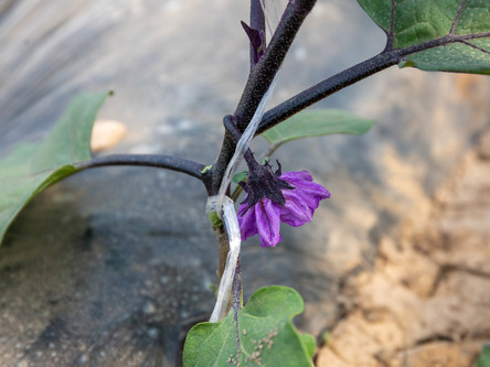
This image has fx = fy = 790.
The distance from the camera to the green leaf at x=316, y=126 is 46 centimetres.
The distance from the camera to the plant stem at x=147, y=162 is 40 centimetres.
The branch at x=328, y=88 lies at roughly 36 centimetres from the camera.
